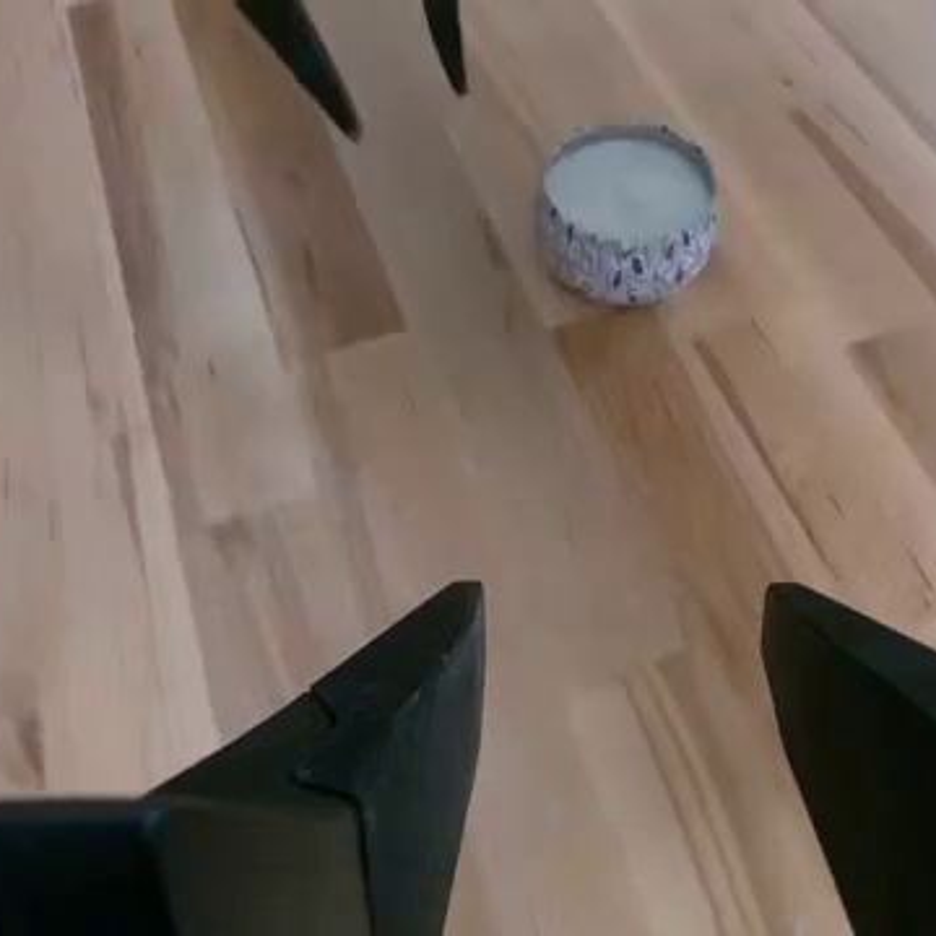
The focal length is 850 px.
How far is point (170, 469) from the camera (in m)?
0.27
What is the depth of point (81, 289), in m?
0.30
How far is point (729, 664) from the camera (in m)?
0.24
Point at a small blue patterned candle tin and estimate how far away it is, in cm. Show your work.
Pixel: (627, 193)
Edges: (539, 215), (716, 215)
Span in pixels = 716 − 539 = 177 px
Real span ≈ 5.8 cm
Distance = focal length × real span ÷ span in pixels = 850 × 5.8 ÷ 177 = 27.9 cm
